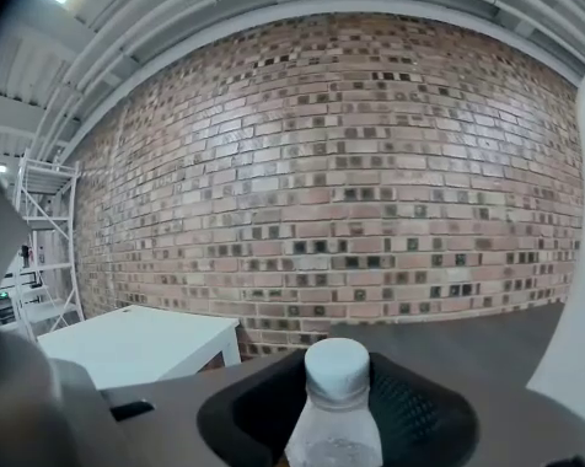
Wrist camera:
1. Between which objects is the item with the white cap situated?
Between the two black gripper fingers.
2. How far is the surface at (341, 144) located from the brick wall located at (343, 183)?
0.156 meters
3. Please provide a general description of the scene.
The photo shows an indoor space with a large brick wall, exposed pipework near the ceiling and a white metal framework at the left. In the foreground, a black gripper is positioned around a clear container with a white cap. A white table and a dark grey surface are also visible in front of the wall.
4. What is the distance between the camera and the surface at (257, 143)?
0.755 meters
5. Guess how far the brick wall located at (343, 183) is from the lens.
0.644 meters
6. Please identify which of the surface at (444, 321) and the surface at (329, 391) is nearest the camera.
The surface at (329, 391)
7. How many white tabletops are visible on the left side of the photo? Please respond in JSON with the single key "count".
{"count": 1}
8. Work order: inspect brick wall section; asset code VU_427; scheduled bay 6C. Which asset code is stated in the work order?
VU_427
